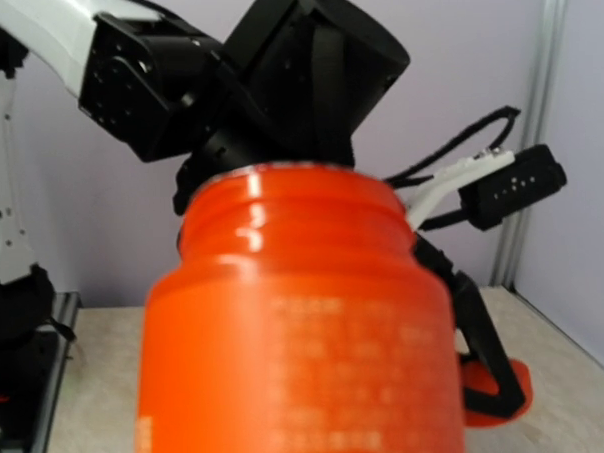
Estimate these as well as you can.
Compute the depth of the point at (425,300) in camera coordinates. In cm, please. 7.0 cm.
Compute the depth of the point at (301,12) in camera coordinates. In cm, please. 20.8 cm.
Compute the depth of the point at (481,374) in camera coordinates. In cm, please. 26.7 cm.
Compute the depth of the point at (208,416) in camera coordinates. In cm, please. 5.8 cm.
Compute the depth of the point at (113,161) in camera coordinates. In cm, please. 67.6 cm.
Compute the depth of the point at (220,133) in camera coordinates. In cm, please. 24.0 cm.
